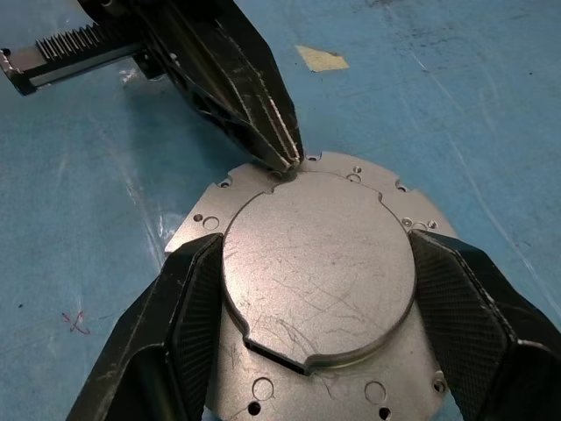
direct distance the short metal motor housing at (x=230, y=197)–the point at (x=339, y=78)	4.9in.
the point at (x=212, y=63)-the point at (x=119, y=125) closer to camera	The point at (x=212, y=63).
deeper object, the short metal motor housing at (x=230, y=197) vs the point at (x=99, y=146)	The point at (x=99, y=146).
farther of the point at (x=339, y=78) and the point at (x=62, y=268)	The point at (x=339, y=78).
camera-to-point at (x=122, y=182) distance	6.2in.
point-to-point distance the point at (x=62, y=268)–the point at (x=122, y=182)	1.7in.
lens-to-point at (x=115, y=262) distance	5.4in.
